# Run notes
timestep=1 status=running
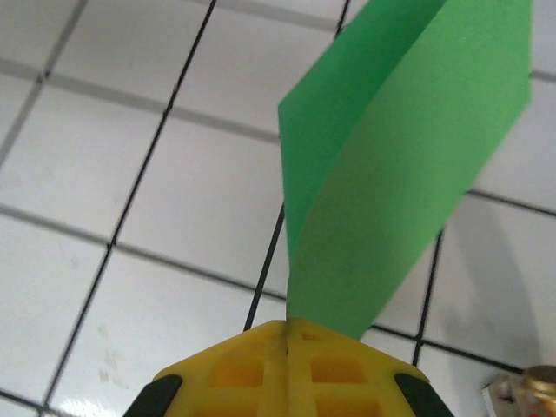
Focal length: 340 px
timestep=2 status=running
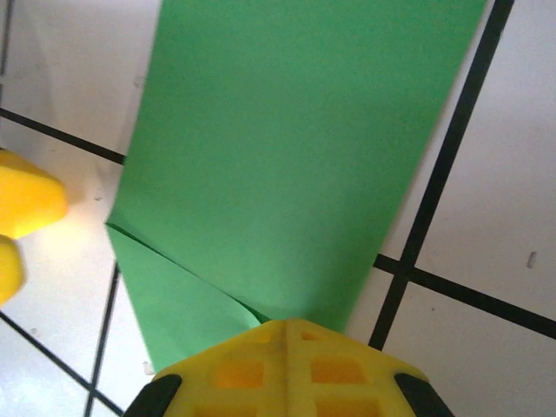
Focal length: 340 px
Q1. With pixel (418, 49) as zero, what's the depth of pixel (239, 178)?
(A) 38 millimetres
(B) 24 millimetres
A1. (B)

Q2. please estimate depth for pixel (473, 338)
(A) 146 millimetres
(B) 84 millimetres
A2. (B)

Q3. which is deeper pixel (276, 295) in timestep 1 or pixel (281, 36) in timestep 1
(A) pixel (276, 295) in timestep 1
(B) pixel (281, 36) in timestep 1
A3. (B)

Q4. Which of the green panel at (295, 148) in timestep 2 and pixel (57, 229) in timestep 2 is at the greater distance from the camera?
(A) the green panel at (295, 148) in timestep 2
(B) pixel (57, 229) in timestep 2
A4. (B)

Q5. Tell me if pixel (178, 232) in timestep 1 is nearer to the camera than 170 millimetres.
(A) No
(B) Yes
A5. (A)

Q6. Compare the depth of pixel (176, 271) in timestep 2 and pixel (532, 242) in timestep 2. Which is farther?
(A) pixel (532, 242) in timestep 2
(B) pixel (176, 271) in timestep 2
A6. (B)

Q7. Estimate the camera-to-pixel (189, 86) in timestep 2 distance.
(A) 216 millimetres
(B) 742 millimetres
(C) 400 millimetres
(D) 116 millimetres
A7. (D)

